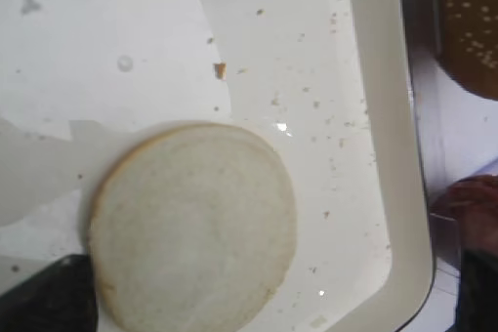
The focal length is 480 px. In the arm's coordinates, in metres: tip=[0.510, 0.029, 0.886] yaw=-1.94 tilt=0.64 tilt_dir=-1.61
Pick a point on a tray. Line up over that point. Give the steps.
Tray: pixel (391, 209)
Spot straight below the gripper: (146, 214)
Gap right in the picture ≈ 0.142 m
Gap up in the picture ≈ -0.019 m
Picture right, in the arm's axes = (cos(yaw), sin(yaw)) = (cos(-1.94), sin(-1.94)) = (-0.361, -0.933)
Picture up, in the arm's axes = (-sin(yaw), cos(yaw)) = (0.933, -0.361)
Move = gap right * picture right + gap up * picture up = 0.142 * (-0.361, -0.933) + (-0.019) * (0.933, -0.361) = (-0.069, -0.126) m
New position = tip + move = (0.510, 0.029) + (-0.069, -0.126) = (0.441, -0.097) m
Distance to move = sqrt((-0.069)^2 + (-0.126)^2) = 0.144 m
Lined up to begin with (within 0.02 m)? 0.144 >= 0.02, so no
